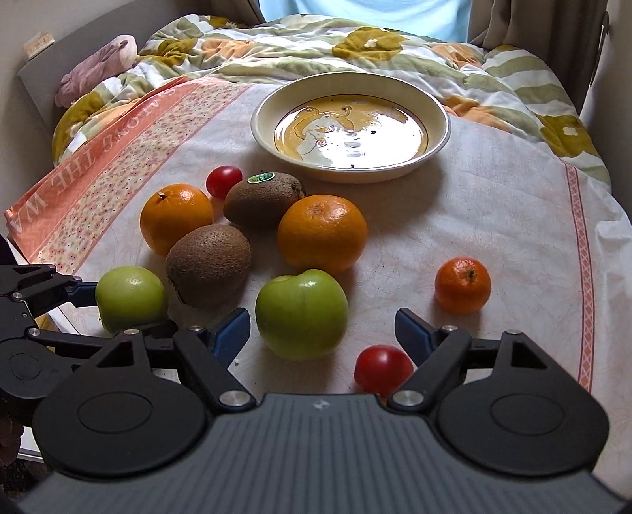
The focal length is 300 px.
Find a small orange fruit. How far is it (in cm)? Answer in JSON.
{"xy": [323, 231], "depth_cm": 17.8}
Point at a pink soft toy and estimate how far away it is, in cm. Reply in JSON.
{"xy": [117, 56], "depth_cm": 76.9}
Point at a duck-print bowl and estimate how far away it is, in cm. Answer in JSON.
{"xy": [350, 127], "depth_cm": 29.8}
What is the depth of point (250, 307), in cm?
19.8
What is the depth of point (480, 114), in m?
0.597
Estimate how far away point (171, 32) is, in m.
1.010
